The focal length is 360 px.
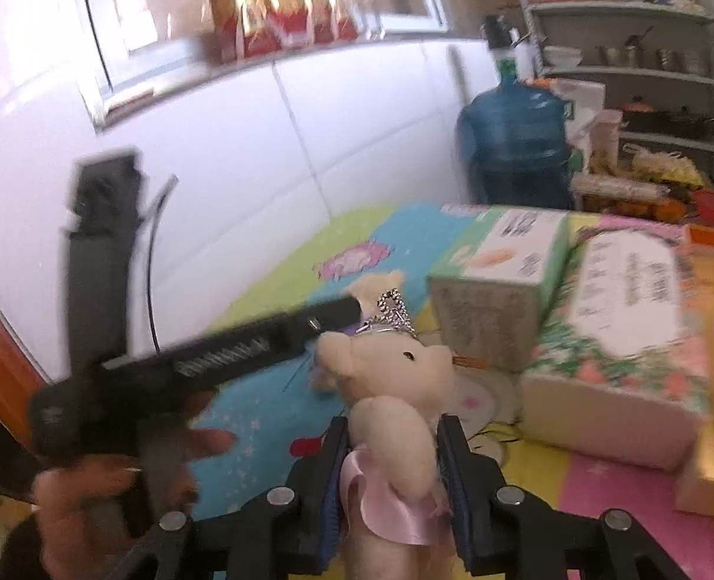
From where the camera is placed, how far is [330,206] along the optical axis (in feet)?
1.849

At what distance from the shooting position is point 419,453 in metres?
0.084

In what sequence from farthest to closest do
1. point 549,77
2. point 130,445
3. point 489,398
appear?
point 549,77
point 489,398
point 130,445

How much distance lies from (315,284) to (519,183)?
732mm

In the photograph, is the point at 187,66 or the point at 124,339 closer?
the point at 124,339

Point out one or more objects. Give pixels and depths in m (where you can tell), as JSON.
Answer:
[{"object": "cartoon-print quilt", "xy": [706, 562]}, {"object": "pink satin skirt", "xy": [389, 517], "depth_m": 0.072}]

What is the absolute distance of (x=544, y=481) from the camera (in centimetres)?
13.6

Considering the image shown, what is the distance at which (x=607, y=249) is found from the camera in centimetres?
17.0

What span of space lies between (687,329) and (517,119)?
83.5cm

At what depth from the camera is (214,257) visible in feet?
1.384

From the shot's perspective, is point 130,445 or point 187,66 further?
point 187,66

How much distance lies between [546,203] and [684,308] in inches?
33.83

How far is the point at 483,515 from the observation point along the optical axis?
6.4cm

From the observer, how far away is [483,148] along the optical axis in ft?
2.899

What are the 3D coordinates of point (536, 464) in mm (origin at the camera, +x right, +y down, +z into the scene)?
(87, 84, 145)

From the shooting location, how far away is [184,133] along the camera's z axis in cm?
37.0

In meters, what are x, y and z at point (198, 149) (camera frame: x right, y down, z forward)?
(-0.194, -0.174, 0.388)

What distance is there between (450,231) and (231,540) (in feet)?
1.183
